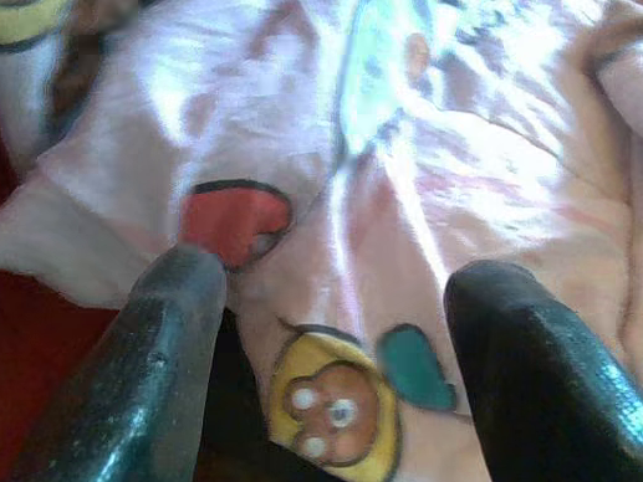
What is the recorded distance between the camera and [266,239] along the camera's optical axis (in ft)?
0.789

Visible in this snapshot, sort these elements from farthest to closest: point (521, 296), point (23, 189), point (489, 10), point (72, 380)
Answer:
point (489, 10) → point (23, 189) → point (521, 296) → point (72, 380)

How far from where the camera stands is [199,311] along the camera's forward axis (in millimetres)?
78

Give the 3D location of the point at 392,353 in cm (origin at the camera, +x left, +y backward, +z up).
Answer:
(-3.2, -23.0, -5.1)

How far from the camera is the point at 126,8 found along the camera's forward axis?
24.5 centimetres

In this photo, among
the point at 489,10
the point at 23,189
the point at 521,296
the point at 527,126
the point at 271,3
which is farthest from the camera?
the point at 489,10

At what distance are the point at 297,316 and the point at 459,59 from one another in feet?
0.733

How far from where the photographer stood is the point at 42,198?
8.56 inches

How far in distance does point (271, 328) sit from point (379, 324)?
0.166ft

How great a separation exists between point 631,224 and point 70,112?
26.6 cm

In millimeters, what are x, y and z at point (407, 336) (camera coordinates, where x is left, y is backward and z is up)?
(-38, -230, -43)

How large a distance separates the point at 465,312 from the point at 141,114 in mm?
185

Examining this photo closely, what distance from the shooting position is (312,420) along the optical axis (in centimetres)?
22.3

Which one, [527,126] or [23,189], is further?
[527,126]

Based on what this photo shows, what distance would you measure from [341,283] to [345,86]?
11.0cm

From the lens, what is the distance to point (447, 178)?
0.909ft

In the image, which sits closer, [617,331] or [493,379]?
[493,379]

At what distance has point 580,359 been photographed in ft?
0.212

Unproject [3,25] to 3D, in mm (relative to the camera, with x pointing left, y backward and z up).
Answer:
(131, -202, 89)

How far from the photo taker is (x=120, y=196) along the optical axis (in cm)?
22.5

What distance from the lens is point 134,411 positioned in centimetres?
5.5

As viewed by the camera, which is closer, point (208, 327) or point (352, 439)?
point (208, 327)

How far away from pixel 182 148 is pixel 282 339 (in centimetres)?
10.0
